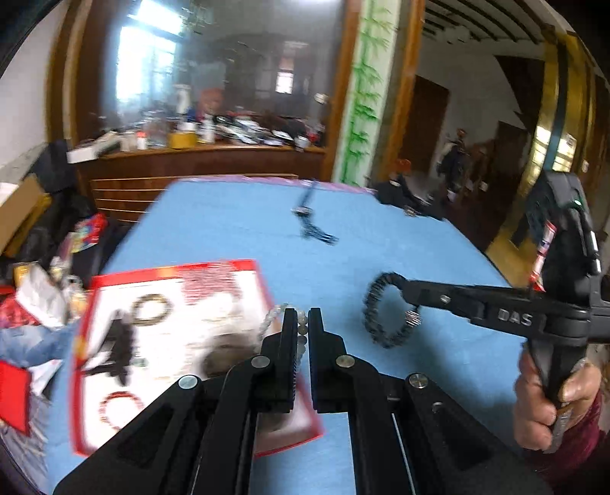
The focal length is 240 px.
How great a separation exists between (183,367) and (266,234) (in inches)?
11.90

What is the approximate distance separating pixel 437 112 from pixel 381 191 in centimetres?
451.9

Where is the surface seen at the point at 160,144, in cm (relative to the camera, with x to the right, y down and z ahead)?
(-53.5, -41.1, 69.0)

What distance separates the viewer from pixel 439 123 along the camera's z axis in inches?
141.32

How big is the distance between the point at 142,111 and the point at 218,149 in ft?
1.775

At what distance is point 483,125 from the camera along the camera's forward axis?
301.7 centimetres

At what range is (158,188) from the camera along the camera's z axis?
0.777 meters

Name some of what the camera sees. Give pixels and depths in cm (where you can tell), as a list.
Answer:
- pale bead bracelet (271, 317)
- blue cloth (381, 236): 52.4 cm
- black bracelet (372, 315)
- brown bracelet (150, 310)
- red-rimmed white tray (244, 268): 34.9 cm
- red bracelet (117, 409)

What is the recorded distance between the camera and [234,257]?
0.393 m

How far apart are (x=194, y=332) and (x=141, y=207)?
852 millimetres

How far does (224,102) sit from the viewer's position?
2.570 ft

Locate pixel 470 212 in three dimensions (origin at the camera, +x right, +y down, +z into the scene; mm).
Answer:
(2062, -515, 2322)

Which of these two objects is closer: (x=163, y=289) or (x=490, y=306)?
(x=490, y=306)

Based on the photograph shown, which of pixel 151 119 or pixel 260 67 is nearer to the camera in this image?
pixel 151 119

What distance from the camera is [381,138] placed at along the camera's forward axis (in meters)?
0.893

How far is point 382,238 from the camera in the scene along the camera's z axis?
1.698 feet

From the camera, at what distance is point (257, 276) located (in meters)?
0.338

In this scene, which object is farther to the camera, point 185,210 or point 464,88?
point 464,88
